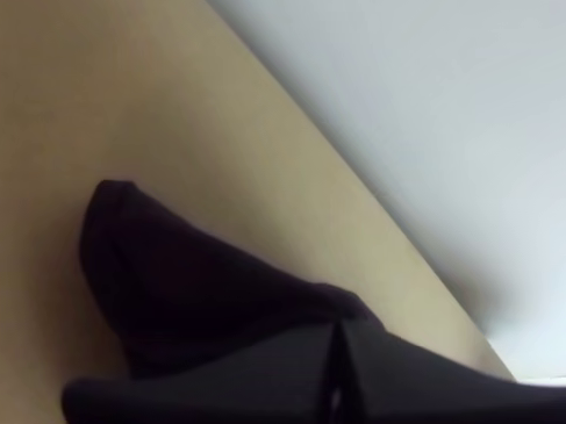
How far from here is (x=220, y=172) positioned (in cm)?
32.4

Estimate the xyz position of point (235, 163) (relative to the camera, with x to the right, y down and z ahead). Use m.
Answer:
(-0.041, -0.041, 0.337)

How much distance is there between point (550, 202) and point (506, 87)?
0.22 metres

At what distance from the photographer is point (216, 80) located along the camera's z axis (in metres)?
0.34

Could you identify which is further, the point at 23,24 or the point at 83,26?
the point at 83,26

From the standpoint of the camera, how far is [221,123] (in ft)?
1.10

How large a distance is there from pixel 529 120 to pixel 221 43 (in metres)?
0.38

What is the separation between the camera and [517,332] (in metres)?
0.84

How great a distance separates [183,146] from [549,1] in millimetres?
386

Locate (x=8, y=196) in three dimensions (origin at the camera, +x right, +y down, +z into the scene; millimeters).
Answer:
(-167, -10, 201)

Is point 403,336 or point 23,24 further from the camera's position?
point 403,336

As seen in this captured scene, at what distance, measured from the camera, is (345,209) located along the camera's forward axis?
433 mm

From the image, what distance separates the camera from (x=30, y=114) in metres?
0.22

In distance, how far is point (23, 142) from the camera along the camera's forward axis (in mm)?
214

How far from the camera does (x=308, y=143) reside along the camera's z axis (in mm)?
414

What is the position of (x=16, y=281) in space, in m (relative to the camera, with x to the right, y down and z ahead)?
(-0.157, 0.039, 0.195)

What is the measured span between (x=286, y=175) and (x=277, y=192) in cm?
2.3

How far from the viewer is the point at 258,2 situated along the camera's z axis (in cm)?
43.8

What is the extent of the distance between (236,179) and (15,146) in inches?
7.12

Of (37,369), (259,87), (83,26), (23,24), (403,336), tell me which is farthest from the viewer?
(403,336)

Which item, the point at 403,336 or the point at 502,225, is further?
the point at 502,225

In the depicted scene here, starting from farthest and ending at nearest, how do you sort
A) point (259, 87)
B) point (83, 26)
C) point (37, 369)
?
point (259, 87)
point (83, 26)
point (37, 369)

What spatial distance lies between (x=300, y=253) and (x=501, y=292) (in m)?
0.58
